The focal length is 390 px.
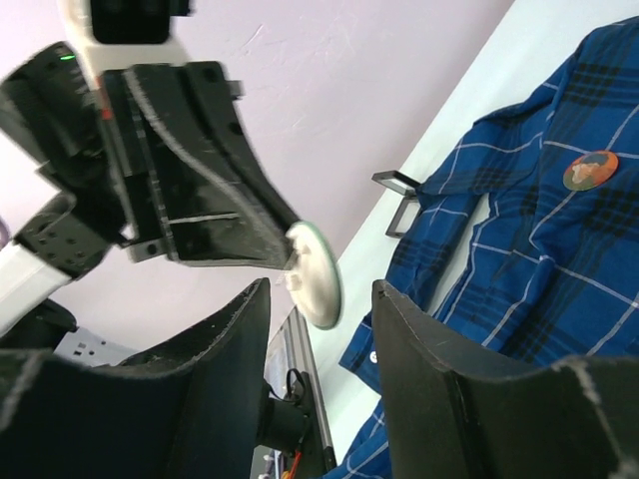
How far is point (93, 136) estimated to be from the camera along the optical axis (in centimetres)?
24.5

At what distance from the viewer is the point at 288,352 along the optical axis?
0.738 metres

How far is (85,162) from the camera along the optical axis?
0.862 feet

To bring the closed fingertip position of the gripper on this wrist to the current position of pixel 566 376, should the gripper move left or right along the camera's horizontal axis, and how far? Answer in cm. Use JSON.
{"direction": "right", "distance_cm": 2.4}

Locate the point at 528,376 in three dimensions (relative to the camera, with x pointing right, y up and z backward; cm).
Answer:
(2.2, -1.4, -4.1)

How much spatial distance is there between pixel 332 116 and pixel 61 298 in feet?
2.036

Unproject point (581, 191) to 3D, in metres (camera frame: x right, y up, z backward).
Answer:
(0.217, 0.042, -0.326)

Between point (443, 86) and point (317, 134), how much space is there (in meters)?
0.244

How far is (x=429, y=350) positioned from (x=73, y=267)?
0.321 meters

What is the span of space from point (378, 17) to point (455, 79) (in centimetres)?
17.5

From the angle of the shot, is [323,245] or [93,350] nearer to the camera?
[323,245]

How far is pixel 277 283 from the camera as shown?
0.803m

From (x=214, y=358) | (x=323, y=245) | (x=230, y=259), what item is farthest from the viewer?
(x=230, y=259)

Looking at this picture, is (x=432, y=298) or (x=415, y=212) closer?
(x=432, y=298)

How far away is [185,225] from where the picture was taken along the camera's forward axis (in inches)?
8.02

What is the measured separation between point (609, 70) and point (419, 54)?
1.252 ft

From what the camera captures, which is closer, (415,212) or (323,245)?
(323,245)

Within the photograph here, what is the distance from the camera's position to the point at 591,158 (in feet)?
1.089

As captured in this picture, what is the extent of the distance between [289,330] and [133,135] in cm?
63.6

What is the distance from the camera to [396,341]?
97 millimetres

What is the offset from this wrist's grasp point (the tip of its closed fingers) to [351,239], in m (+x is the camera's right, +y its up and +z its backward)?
(0.057, 0.020, -0.631)

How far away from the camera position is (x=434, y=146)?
2.049 ft

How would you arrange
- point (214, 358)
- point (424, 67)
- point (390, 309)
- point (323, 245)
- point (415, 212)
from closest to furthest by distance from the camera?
point (214, 358) < point (390, 309) < point (323, 245) < point (415, 212) < point (424, 67)

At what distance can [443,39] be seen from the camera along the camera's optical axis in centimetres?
67.0

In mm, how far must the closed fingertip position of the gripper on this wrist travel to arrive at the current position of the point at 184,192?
100

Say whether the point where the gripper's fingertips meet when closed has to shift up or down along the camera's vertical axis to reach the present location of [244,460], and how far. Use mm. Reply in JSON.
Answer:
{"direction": "down", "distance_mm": 40}

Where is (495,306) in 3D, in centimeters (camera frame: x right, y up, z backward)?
(14.9, -5.7, -33.6)
